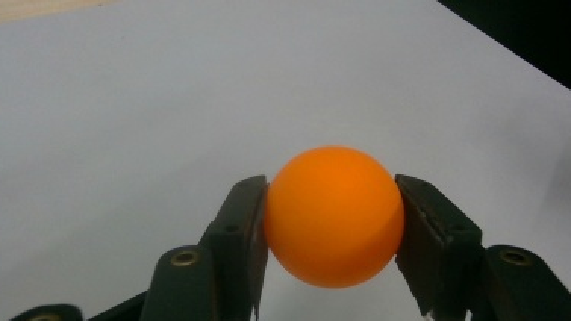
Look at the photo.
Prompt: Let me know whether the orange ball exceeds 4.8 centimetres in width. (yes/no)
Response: No.

